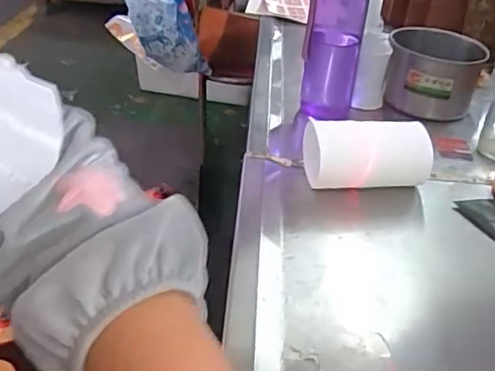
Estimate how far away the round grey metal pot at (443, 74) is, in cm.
80.1
